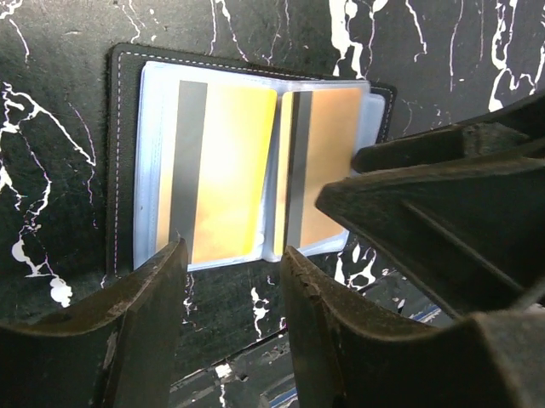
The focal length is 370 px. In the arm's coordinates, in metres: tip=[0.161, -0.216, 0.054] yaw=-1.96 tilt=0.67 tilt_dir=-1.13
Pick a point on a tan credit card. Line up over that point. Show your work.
Tan credit card: at (215, 150)
Spot straight below the gripper: (200, 221)
Error right in the image ≈ 0.008 m
Error up in the image ≈ 0.033 m
Image right, in the arm's axes = (cos(yaw), sin(yaw)) = (cos(-1.96), sin(-1.96)) = (-0.379, -0.925)
Image up, in the arm's axes = (-sin(yaw), cos(yaw)) = (0.925, -0.379)
Move = error right * image right + error up * image up = 0.008 * (-0.379, -0.925) + 0.033 * (0.925, -0.379) = (0.027, -0.020) m
Target = tip + move = (0.161, -0.216) + (0.027, -0.020) = (0.188, -0.236) m
Length of the move = sqrt(0.027^2 + (-0.020)^2) = 0.034 m
Lined up before the move (within 0.02 m)? 0.034 >= 0.02, so no
